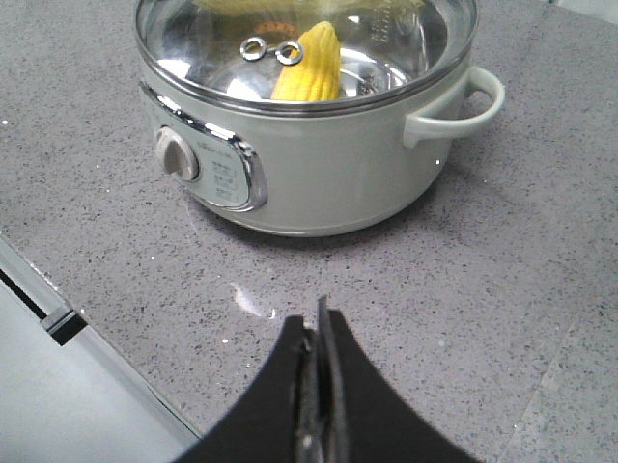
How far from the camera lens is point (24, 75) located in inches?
20.96

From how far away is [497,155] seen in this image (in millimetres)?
439

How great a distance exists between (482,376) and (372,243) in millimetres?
123

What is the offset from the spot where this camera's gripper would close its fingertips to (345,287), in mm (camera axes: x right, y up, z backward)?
(26, -18, -236)

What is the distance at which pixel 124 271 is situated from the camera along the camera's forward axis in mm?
366

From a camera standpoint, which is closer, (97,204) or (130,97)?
(97,204)

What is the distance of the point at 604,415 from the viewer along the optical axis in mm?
293

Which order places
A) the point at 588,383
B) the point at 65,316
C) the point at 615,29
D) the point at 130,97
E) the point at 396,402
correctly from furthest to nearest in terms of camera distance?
the point at 615,29 → the point at 130,97 → the point at 65,316 → the point at 588,383 → the point at 396,402

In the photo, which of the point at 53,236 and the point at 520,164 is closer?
the point at 53,236

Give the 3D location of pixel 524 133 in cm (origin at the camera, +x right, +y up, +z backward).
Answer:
(20.9, 8.3, -45.7)

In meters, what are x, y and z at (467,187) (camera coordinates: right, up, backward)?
(0.141, 0.028, -0.414)

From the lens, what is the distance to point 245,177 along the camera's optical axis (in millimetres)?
302

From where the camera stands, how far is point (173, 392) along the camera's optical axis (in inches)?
12.10

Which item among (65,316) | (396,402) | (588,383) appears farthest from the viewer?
(65,316)

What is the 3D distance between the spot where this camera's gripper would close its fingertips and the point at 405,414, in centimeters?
4.6

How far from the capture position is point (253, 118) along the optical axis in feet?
0.904

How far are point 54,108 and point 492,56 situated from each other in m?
0.477

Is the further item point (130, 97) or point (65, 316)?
point (130, 97)

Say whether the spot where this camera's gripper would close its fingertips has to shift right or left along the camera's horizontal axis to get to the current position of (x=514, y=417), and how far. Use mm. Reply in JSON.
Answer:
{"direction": "right", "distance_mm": 125}

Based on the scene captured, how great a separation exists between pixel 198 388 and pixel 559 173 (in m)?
0.349

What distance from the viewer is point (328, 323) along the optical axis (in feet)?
0.350

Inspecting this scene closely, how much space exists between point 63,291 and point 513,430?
12.61 inches

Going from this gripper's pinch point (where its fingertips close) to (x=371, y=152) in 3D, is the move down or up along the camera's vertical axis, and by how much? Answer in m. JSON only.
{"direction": "up", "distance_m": 0.074}

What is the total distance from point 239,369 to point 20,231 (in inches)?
8.79

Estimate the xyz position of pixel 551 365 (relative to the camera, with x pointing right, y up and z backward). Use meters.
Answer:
(0.161, -0.095, -0.313)

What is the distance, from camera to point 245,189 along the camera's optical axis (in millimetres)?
310

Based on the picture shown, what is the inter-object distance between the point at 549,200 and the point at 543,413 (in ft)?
0.603
